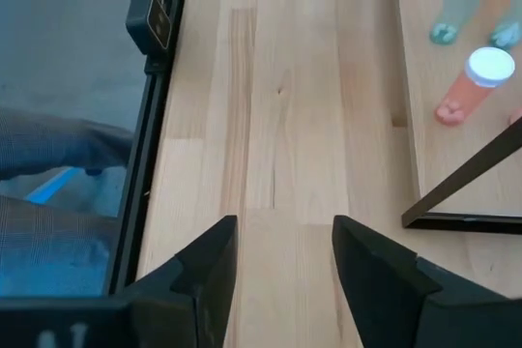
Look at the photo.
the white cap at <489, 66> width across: 3 centimeters
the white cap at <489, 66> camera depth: 20 centimeters
